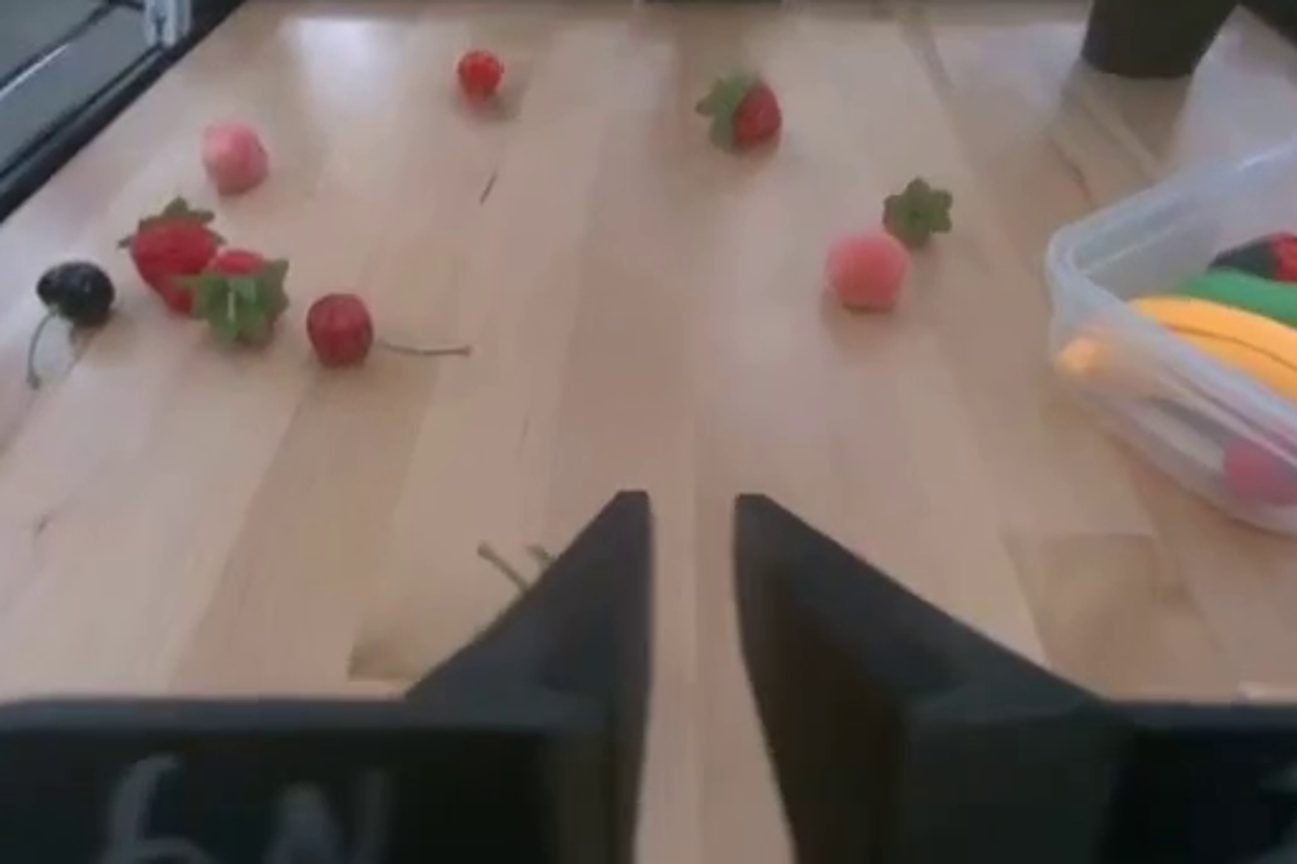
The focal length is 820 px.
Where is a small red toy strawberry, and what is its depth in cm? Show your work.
Position in the image: (743, 107)
Edges: (722, 77), (757, 142)
Size in pixels = √((757 - 722)² + (142 - 77)²) = 74 px
Physical size ≈ 3.8 cm
Distance from the camera = focal length · physical size / size in pixels = 820 · 3.8 / 74 = 42.1 cm
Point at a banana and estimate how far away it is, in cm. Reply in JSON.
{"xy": [1245, 340], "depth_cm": 25.8}
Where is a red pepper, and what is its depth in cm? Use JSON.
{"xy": [1295, 259], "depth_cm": 29.6}
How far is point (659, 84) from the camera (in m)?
0.489
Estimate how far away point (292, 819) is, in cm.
3.5
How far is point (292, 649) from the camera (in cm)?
22.4
